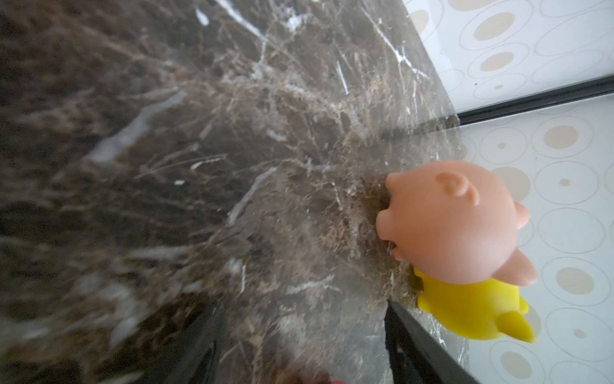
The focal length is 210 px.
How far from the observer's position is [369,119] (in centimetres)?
21.9

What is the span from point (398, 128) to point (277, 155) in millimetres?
210

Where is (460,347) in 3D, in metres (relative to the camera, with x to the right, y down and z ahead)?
(0.372, 0.345, 0.508)

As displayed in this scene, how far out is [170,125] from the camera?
0.089 meters

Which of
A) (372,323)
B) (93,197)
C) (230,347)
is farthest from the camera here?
(372,323)

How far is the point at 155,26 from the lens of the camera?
0.086 meters

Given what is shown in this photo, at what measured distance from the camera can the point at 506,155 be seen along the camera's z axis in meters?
0.626

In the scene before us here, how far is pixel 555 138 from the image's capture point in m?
0.565

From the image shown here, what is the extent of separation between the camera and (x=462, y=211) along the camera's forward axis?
0.167m

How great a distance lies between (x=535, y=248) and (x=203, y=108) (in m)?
0.827

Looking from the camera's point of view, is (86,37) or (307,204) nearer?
(86,37)

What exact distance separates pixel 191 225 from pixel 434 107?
0.487 meters

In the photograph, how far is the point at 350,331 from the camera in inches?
6.97

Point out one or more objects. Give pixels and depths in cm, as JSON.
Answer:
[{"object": "peach-pink piggy bank", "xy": [445, 225], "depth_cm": 17.4}, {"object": "yellow piggy bank", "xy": [471, 309], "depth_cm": 24.4}]

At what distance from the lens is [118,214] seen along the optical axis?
0.076 m

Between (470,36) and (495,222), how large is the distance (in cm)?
44.5

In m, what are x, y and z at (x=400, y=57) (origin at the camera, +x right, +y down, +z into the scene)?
(0.133, -0.172, 0.295)
